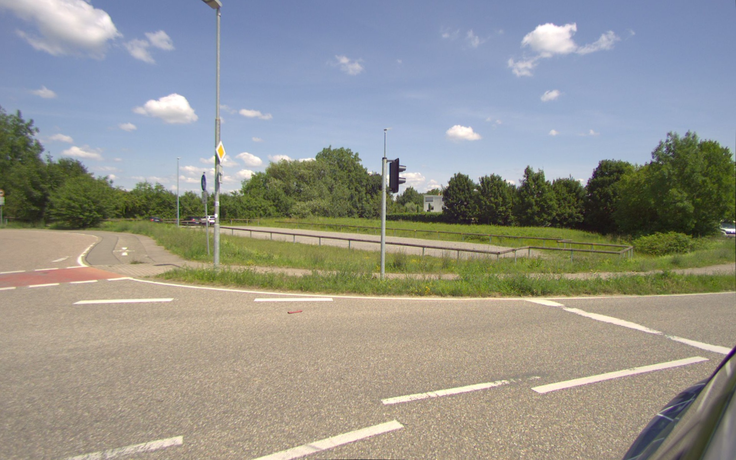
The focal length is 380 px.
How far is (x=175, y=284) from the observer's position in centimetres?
855

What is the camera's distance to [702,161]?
3258cm

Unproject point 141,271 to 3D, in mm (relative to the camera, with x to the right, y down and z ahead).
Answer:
(-5901, 1188, 10146)

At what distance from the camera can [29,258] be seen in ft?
43.2

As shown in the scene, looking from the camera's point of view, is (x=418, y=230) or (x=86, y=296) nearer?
(x=86, y=296)

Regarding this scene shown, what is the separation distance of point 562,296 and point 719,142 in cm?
3816

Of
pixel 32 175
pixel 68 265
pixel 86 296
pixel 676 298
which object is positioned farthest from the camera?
pixel 32 175

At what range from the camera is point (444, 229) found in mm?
48113

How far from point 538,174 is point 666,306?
5843 centimetres

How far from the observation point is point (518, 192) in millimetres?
63038

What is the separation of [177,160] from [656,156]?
161ft

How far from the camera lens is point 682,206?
33708mm

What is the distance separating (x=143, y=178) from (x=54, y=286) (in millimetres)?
58844

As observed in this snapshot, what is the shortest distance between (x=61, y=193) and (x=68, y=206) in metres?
1.55

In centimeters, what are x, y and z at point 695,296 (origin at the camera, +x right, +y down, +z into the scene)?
(763, 157, 874)

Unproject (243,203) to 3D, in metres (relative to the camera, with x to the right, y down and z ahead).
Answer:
(-21.82, -3.92, 69.54)

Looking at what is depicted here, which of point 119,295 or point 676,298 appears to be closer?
point 119,295

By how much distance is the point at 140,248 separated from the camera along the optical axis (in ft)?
54.7

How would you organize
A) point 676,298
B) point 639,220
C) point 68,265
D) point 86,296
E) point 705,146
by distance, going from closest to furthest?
point 86,296 < point 676,298 < point 68,265 < point 705,146 < point 639,220

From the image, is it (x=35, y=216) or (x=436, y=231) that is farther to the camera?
(x=436, y=231)

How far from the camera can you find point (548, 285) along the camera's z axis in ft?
28.9

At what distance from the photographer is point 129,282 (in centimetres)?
867

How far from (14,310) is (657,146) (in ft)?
150
